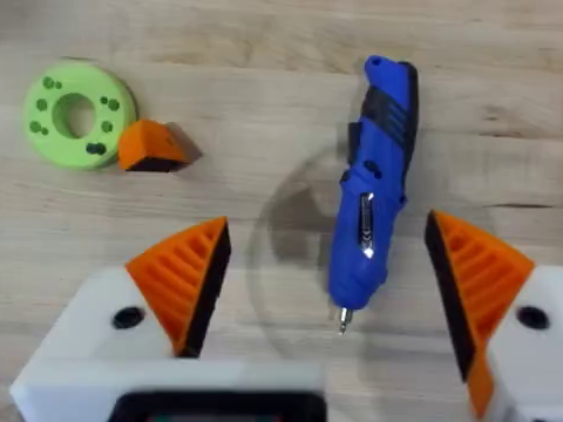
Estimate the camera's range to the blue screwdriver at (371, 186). ~332 mm
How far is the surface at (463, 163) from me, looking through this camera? ~365 mm
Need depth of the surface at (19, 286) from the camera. ~410 mm
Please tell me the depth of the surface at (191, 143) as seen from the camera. ~386 mm
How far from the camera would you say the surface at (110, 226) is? ~398 mm
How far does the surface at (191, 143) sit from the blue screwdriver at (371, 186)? ~163 mm
